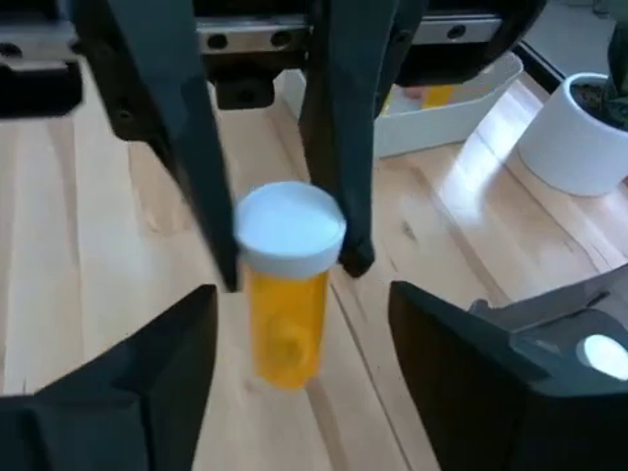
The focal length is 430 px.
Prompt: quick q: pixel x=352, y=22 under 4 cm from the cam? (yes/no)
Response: no

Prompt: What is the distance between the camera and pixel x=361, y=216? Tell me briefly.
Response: The z-distance from the camera to pixel x=361, y=216 is 10.1 cm.

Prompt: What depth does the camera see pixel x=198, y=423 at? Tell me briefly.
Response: Pixel x=198, y=423 appears at a camera distance of 8.4 cm.

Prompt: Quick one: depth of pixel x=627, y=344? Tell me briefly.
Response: Pixel x=627, y=344 has a depth from the camera of 29.4 cm.

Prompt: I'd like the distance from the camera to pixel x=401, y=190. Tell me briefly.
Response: The distance between the lens and pixel x=401, y=190 is 39.6 cm.

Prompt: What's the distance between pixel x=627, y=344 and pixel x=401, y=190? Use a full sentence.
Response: The vector from pixel x=627, y=344 to pixel x=401, y=190 has a length of 19.5 cm.

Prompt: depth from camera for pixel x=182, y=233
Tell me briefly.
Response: Measured from the camera, pixel x=182, y=233 is 32.5 cm away.

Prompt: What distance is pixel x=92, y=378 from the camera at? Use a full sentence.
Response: From the look of it, pixel x=92, y=378 is 5.8 cm from the camera.

